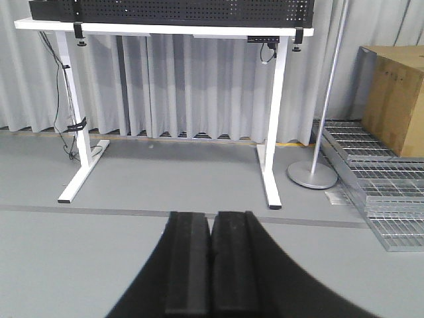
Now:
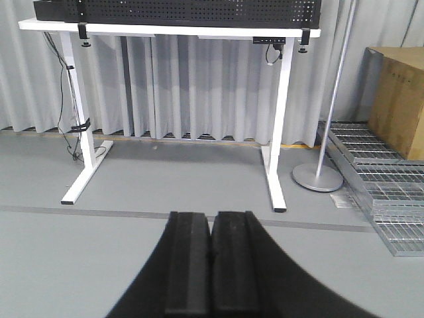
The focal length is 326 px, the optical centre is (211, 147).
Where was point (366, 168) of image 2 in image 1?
[360, 165]
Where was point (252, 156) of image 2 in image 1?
[247, 154]
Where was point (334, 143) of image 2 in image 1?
[328, 141]
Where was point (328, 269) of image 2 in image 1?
[323, 264]
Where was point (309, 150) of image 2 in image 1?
[304, 148]
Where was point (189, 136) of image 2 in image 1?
[185, 135]
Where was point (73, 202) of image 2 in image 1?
[69, 201]
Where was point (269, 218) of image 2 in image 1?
[265, 215]
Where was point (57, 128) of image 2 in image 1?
[53, 128]
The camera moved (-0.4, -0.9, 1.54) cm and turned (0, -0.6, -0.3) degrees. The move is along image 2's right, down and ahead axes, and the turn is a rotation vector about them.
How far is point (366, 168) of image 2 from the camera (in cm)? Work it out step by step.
Match in image 1: (360, 165)
Lens distortion: small
Corrected for the turn = (360, 165) rotated by (0, 0.6, 0.3) degrees = (364, 166)
Disparity in x = 364 - 366 = -2 px, too small to triangulate
Estimated depth ≈ 170.8 cm
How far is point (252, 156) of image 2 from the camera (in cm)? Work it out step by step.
Match in image 1: (247, 154)
Lens distortion: small
Corrected for the turn = (247, 154) rotated by (0, 0.6, 0.3) degrees = (250, 154)
Disparity in x = 250 - 252 = -2 px, too small to triangulate
Estimated depth ≈ 213.3 cm
